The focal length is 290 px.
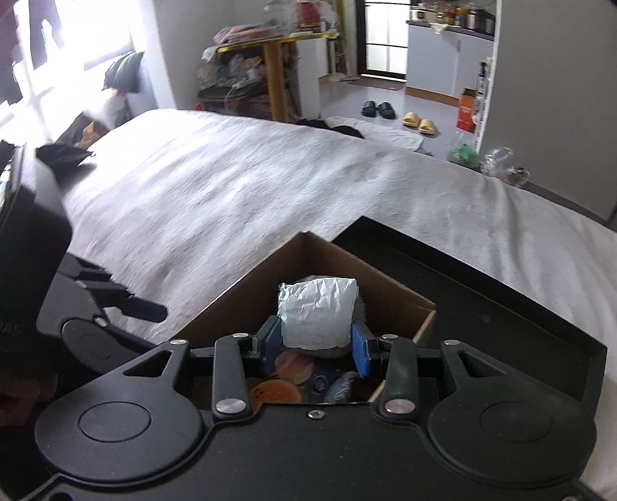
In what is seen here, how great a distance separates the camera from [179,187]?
1.863 feet

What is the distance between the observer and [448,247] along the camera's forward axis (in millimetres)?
399

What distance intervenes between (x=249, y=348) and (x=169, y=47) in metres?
1.734

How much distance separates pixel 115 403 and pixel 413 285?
1.118 ft

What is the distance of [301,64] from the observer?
4.818 feet

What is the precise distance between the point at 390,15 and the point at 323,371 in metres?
3.261

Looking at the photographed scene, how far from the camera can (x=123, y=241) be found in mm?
443

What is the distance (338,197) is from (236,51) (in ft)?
4.765

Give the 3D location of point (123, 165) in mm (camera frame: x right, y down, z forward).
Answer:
(-582, -268, 692)

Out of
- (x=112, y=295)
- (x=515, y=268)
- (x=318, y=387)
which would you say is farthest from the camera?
(x=515, y=268)

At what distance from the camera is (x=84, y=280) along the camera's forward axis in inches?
6.10

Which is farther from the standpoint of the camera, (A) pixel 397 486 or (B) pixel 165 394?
(B) pixel 165 394

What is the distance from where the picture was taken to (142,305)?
20.4cm

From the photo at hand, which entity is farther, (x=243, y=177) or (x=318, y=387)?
(x=243, y=177)

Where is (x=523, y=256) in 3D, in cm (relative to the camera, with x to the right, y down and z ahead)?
(33.0, 0.2, 37.4)

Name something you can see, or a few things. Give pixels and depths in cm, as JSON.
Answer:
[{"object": "black tray", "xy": [501, 293], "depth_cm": 29.8}]

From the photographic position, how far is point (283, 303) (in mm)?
131

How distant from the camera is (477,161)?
122.9cm
